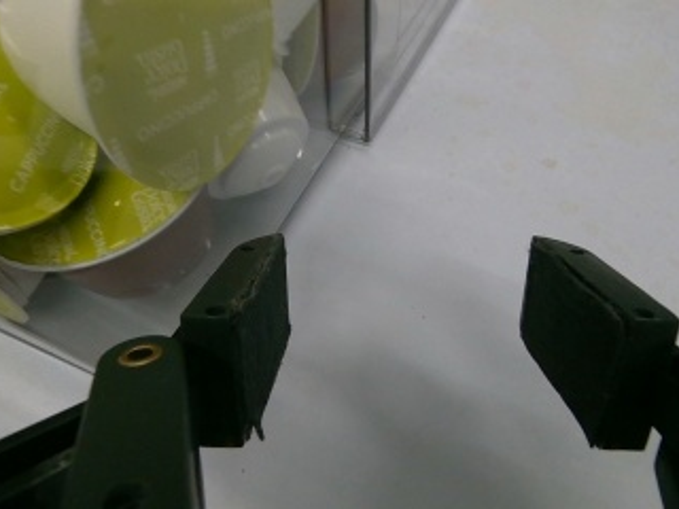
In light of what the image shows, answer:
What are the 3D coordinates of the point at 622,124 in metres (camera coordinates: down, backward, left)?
(-0.053, -0.179, -0.115)

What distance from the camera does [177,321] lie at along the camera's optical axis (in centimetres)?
14.2

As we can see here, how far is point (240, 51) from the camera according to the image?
0.327 feet

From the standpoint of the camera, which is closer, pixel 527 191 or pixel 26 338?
pixel 26 338

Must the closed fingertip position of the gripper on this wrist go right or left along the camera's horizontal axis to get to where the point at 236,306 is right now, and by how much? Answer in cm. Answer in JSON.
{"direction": "left", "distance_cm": 3.2}

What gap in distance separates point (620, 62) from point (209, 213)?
7.60 inches

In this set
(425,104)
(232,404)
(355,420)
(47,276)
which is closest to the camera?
(232,404)

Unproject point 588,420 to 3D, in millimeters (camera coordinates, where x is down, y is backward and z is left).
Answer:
(28, -76, -43)

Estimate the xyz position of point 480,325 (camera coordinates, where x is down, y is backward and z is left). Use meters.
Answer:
(0.021, -0.137, -0.043)

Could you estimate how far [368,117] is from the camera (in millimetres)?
174

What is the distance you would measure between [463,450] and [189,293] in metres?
0.091

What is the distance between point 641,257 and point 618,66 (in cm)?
10.3

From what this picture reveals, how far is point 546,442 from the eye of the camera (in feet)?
0.389

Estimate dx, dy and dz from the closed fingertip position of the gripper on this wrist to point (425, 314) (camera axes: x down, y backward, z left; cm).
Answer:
(1.2, -2.8, -1.0)

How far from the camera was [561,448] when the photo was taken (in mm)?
117

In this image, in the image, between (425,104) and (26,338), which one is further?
(425,104)

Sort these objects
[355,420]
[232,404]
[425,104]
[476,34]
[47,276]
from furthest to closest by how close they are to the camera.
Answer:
[476,34], [425,104], [47,276], [355,420], [232,404]

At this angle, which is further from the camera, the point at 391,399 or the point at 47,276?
the point at 47,276

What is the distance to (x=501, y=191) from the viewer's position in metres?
0.163

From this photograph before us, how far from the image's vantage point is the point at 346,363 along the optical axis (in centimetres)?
13.3

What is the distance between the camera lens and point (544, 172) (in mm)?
167

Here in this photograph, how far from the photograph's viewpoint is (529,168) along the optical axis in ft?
0.554

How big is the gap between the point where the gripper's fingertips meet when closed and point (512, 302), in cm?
4.8

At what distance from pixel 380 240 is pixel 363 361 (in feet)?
0.138

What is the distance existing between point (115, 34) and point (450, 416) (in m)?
0.113

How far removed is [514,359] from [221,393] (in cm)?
9.0

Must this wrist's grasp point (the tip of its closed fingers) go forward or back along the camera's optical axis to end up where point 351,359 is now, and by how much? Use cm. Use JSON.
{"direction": "forward", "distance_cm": 2.2}
